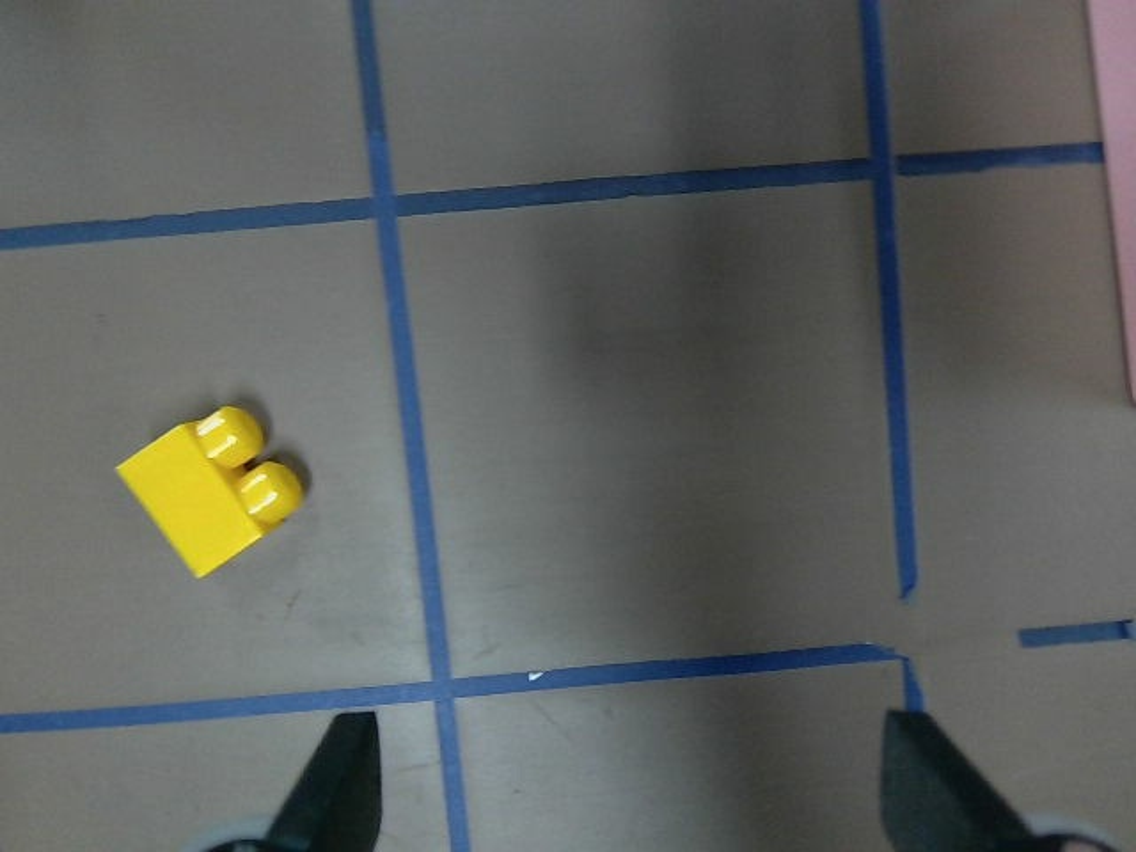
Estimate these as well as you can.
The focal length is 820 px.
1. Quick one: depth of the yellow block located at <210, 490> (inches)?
14.8
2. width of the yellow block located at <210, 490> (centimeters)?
5.9
